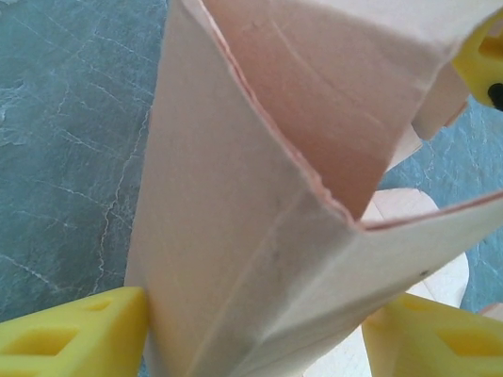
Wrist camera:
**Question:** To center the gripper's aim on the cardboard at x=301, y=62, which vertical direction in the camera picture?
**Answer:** Up

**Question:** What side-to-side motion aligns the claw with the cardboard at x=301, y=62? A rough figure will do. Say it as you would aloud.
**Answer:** Six millimetres right

